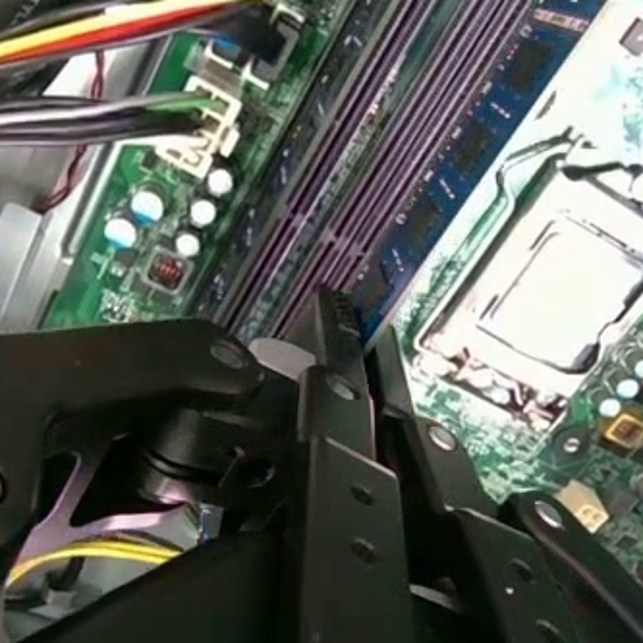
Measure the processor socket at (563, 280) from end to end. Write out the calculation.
Actual size ≈ 6.4 cm
Edge pixels: (477, 393), (626, 201)
Size in the image = √((626 - 477)² + (393 - 201)²) = 243 px
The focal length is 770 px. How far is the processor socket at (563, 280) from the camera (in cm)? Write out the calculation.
Depth = focal length · actual size / size in the image = 770 · 6.4 / 243 = 20.3 cm
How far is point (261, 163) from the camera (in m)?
0.185
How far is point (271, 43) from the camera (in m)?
0.146
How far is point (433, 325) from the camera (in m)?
0.209
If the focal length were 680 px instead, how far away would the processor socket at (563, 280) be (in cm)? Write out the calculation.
Depth = focal length · actual size / size in the image = 680 · 6.4 / 243 = 17.9 cm
